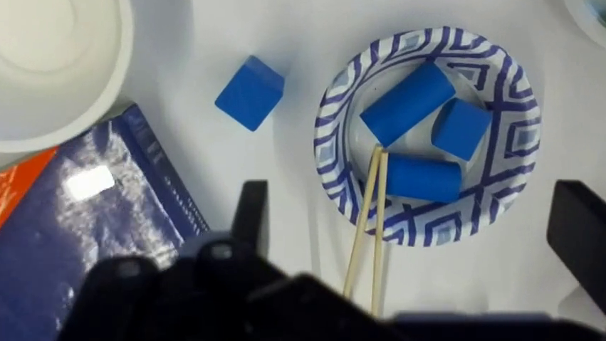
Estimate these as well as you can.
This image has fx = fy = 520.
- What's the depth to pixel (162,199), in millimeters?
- 339 millimeters
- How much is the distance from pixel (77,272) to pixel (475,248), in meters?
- 0.285 meters
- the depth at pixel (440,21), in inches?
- 13.7 inches
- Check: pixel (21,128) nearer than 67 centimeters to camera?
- yes
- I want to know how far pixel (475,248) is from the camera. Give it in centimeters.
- 40.4 centimeters
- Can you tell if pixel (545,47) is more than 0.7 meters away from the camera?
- no
